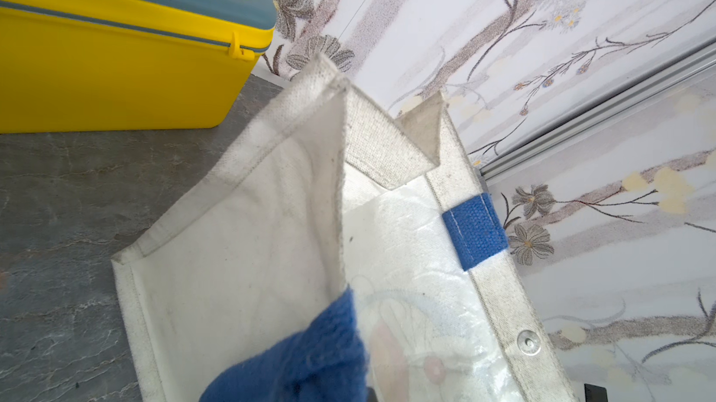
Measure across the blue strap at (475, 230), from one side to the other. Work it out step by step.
Actual size ~ 3.5 cm
Opposite edges: (452, 241), (499, 221)
Size in the image = sqrt((499 - 452)**2 + (241 - 221)**2) = 51 px
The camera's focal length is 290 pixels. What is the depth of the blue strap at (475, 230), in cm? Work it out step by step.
Distance = focal length * actual size / size in the image = 290 * 3.5 / 51 = 19.9 cm
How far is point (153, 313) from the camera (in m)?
0.211
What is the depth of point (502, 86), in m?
0.596
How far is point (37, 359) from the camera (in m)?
0.184
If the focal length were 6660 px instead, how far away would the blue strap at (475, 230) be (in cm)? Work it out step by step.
Distance = focal length * actual size / size in the image = 6660 * 3.5 / 51 = 457.1 cm
